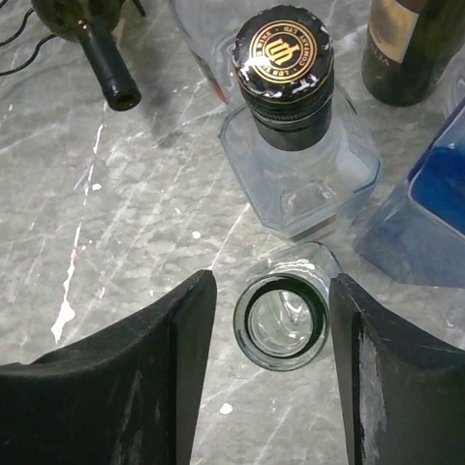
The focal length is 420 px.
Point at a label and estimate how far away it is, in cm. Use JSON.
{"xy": [282, 46], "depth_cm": 11.6}
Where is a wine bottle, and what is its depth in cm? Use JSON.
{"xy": [82, 19], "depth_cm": 36.5}
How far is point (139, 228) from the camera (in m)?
0.402
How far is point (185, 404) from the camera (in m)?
0.109
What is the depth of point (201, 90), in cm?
41.3
